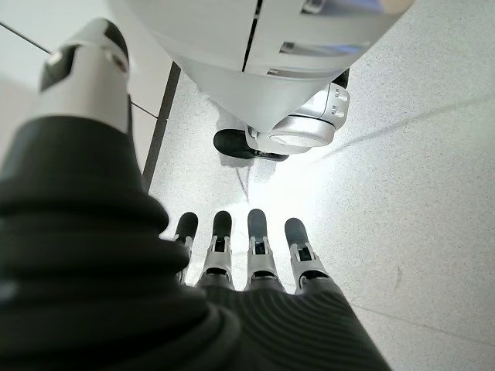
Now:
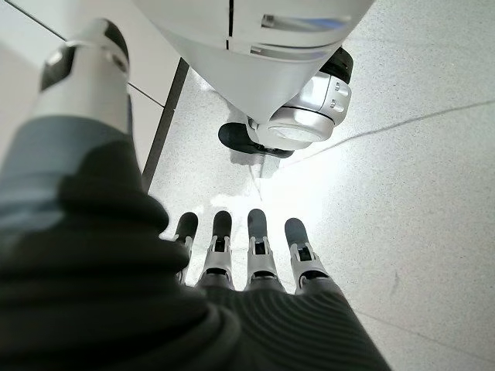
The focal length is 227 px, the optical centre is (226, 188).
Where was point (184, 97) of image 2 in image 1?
[176, 106]
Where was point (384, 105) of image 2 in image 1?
[374, 103]
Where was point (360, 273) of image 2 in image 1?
[363, 271]
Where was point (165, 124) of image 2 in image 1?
[159, 135]
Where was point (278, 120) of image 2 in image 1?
[281, 128]
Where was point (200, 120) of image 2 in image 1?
[194, 128]
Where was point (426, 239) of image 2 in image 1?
[424, 232]
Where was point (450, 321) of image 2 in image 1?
[454, 310]
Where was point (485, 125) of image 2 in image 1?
[472, 117]
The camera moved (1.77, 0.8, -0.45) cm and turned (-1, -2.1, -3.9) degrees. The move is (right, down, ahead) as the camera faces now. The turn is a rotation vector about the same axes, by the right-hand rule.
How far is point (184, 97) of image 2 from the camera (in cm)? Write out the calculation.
In image 1: (176, 106)
Lens distortion: small
Without the rotation = (176, 106) rotated by (1, 2.1, 3.9) degrees = (190, 99)
Disparity in x = 190 - 184 = 6 px, too small to triangulate
Depth ≈ 61.4 cm
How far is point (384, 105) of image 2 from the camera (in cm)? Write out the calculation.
In image 1: (374, 103)
Lens distortion: small
Without the rotation = (374, 103) rotated by (1, 2.1, 3.9) degrees = (393, 107)
Disparity in x = 393 - 384 = 9 px, too small to triangulate
Depth ≈ 53.7 cm
